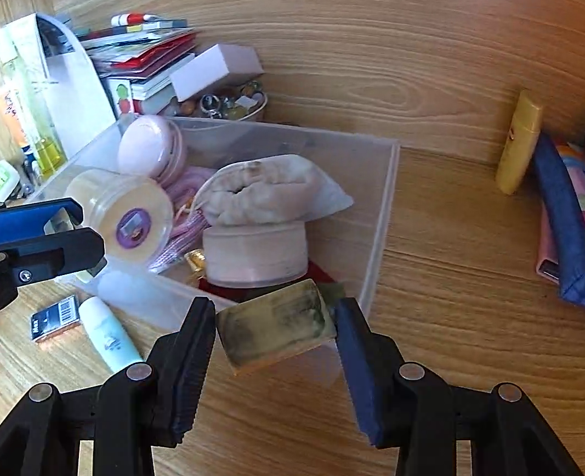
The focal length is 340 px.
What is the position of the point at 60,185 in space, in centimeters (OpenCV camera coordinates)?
(-19.2, -4.2, 23.2)

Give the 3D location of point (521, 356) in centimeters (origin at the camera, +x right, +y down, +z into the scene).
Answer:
(15.7, 8.2, 18.3)

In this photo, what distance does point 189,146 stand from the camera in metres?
0.301

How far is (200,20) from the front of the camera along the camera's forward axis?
1.067ft

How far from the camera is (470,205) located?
287 millimetres

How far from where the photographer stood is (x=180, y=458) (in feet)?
0.513

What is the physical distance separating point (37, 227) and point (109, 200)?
0.158ft

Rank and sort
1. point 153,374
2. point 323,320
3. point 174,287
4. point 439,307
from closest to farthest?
point 153,374 < point 323,320 < point 174,287 < point 439,307

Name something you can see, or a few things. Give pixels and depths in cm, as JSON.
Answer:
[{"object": "yellow tube", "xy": [518, 149], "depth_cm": 25.6}, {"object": "barcode card", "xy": [55, 323], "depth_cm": 21.1}, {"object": "worn green-tan block", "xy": [272, 323], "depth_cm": 11.7}]

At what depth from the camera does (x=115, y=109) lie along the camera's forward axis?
315 mm

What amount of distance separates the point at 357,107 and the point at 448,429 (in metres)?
0.343

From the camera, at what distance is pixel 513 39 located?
0.750ft

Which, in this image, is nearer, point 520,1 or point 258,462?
point 258,462

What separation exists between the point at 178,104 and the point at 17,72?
21.0 cm

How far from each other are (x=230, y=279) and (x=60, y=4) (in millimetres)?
521

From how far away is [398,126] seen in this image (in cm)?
34.4

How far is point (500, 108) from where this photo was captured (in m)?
0.283

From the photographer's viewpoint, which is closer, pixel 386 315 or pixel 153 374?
pixel 153 374
